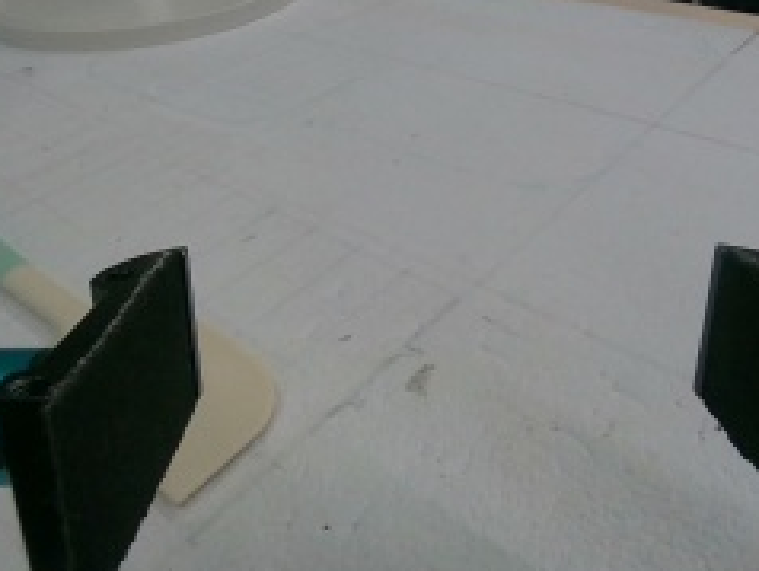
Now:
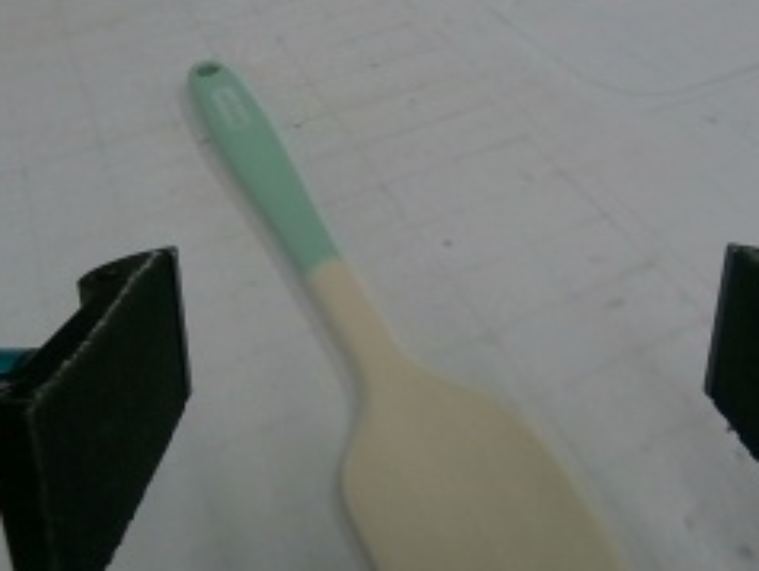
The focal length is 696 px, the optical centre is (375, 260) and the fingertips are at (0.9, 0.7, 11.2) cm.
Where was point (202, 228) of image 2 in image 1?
out of view
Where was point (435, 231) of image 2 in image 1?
[108, 234]
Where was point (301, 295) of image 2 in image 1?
[1, 298]
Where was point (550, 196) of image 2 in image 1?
[195, 192]
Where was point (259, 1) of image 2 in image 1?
out of view
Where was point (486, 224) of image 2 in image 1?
[148, 220]
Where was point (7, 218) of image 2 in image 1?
out of view
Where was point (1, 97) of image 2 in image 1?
out of view
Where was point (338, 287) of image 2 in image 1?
[30, 283]
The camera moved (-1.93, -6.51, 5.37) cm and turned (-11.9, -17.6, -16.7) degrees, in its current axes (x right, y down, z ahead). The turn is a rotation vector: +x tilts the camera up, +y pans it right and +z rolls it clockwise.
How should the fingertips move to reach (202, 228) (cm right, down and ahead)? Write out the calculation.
Same point in image 1: out of view, so can't triangulate
Estimated depth ~ 19.0 cm
Right of the camera = (x - centre x) * depth / focal length = (202 - 375) * 19.0 / 696 = -4.7 cm
Down from the camera = (y - centre y) * depth / focal length = (228 - 260) * 19.0 / 696 = -0.9 cm
Offset = (right, down, depth) - fingertips = (-4.7, -0.9, 19.0) - (0.9, 0.7, 11.2) = (-5.6, -1.6, 7.8) cm
Between the fingers? no
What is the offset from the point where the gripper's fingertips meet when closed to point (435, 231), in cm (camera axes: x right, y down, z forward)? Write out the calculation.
Same point in image 1: (108, 234)
Lens distortion: small
Without the rotation = (108, 234) rotated by (11.9, 17.6, 16.7) degrees = (365, 49)
Parallax in y = 49 - 231 = -182 px
Pixels from centre = 49 - 260 = -211 px
Depth = (focal length * move down - pixels from centre * move ahead) / parallax = (696 * (-6.51) - (-211) * 5.37) / (-182) = (-4530.96 - (-1133.07)) / (-182) = -3397.89 / (-182) = 18.7 cm
Right of the camera = (x - centre x) * depth / focal length = (435 - 375) * 18.7 / 696 = 1.6 cm
Down from the camera = (y - centre y) * depth / focal length = (231 - 260) * 18.7 / 696 = -0.8 cm
Offset = (right, down, depth) - fingertips = (1.6, -0.8, 18.7) - (0.9, 0.7, 11.2) = (0.7, -1.5, 7.5) cm
Between the fingers? no
